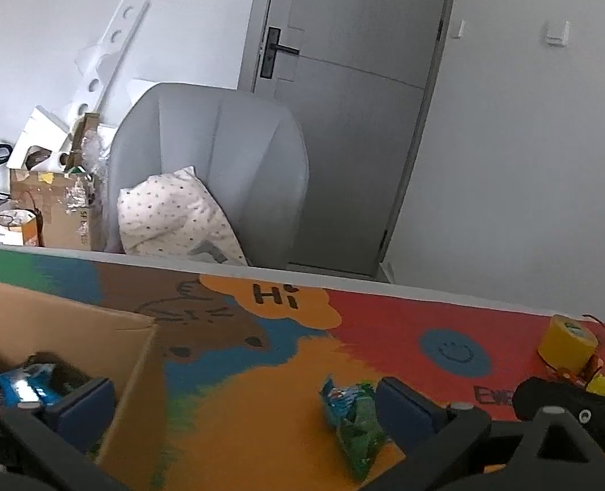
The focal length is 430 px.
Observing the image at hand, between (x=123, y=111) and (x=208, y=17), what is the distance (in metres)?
0.570

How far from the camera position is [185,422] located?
291 millimetres

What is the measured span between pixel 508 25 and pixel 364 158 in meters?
0.952

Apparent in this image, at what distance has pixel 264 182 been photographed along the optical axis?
1013mm

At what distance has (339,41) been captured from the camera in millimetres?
1747

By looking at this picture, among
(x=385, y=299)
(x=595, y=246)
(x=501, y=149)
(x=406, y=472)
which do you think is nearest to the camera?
(x=406, y=472)

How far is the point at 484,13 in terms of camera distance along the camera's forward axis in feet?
4.673

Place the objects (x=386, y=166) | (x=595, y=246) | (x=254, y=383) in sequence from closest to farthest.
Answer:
(x=254, y=383) → (x=595, y=246) → (x=386, y=166)

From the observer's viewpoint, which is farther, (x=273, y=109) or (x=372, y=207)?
(x=372, y=207)

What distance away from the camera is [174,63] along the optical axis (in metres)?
1.691

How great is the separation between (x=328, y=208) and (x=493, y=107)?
0.964m

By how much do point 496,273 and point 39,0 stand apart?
2203 mm

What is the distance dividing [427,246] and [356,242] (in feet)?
1.530

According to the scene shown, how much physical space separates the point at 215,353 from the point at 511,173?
4.059 ft

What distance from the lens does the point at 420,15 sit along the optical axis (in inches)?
67.84

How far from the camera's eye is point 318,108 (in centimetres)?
187.2

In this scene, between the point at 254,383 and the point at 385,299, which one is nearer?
the point at 254,383

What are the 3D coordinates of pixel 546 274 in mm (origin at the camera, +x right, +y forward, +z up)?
(698, 1060, -67)

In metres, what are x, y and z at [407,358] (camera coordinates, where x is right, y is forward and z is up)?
(0.115, 0.435, -0.119)

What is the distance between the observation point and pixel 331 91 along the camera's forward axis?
6.045 ft

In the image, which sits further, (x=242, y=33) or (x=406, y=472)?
(x=242, y=33)

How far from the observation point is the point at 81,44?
1569 millimetres

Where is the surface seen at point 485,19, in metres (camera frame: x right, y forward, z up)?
(0.767, 1.431, 0.921)
